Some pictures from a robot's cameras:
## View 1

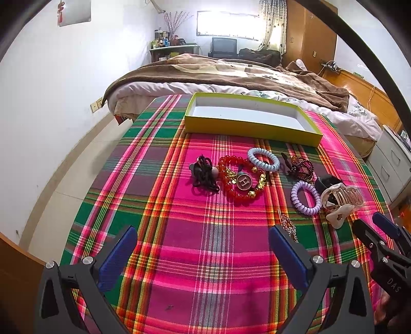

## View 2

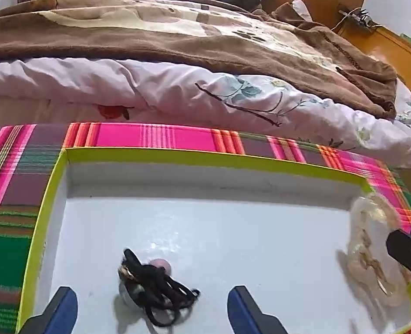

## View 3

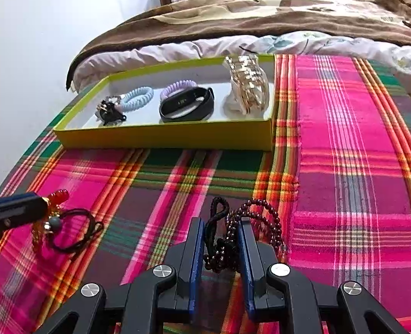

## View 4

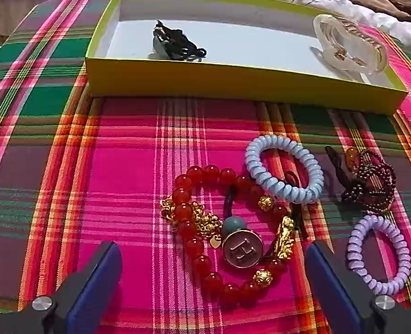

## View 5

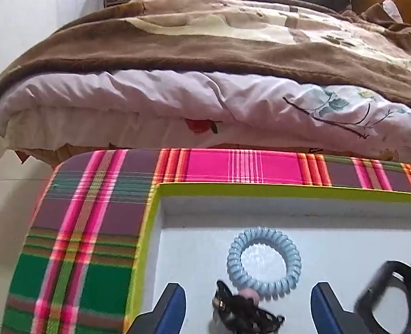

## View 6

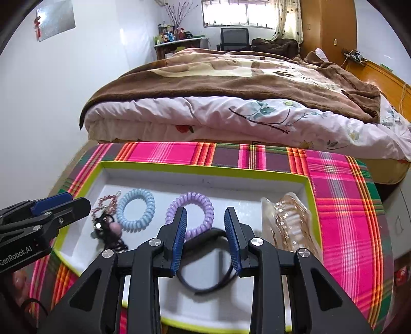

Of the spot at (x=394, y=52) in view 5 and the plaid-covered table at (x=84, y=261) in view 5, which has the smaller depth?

The plaid-covered table at (x=84, y=261) in view 5

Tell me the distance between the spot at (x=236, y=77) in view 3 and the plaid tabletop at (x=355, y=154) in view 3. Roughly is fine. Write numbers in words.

Thirteen centimetres

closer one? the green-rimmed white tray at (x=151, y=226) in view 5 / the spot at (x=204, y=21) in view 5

The green-rimmed white tray at (x=151, y=226) in view 5

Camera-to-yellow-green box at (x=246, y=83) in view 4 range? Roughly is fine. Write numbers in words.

Twenty centimetres

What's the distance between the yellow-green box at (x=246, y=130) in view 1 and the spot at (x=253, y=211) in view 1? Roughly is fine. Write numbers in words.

Sixteen centimetres

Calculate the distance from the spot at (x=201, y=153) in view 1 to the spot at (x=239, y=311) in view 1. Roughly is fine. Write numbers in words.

Twenty-two centimetres

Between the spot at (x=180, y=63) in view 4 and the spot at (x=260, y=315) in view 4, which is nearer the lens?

The spot at (x=260, y=315) in view 4

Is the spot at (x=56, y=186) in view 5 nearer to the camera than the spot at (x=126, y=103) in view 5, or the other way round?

The spot at (x=56, y=186) in view 5

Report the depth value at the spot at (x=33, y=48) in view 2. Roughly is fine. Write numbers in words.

Forty-four centimetres

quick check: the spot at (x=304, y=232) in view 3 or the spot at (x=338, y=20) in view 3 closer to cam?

The spot at (x=304, y=232) in view 3

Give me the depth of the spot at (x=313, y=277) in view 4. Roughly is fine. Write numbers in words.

Ten centimetres

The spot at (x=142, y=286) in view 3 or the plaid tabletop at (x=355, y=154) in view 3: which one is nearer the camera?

The spot at (x=142, y=286) in view 3

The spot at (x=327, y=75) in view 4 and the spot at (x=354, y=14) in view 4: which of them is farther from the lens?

The spot at (x=354, y=14) in view 4

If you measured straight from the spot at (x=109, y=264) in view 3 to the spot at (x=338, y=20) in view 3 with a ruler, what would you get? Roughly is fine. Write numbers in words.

Ninety-nine centimetres

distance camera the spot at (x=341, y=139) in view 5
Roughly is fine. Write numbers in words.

Fifty centimetres

